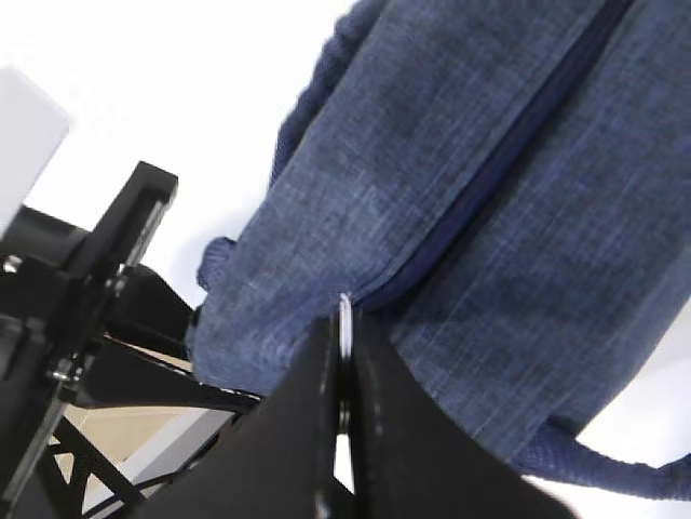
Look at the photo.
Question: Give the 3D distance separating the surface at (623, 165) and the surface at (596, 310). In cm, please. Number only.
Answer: 3.0

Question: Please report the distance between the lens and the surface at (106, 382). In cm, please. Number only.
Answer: 17.7

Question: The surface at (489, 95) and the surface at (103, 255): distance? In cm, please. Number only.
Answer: 14.5

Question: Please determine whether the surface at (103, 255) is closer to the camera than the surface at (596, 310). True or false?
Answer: False

